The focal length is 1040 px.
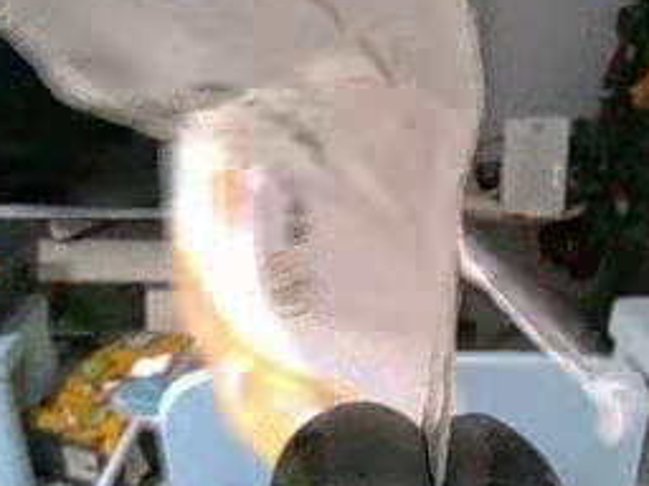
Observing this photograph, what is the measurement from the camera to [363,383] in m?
0.13

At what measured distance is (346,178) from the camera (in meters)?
0.14

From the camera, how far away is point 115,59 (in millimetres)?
135

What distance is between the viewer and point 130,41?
0.13m

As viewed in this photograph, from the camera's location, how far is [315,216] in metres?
0.14

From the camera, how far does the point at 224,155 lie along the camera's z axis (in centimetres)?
13.9

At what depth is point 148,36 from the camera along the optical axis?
0.13m
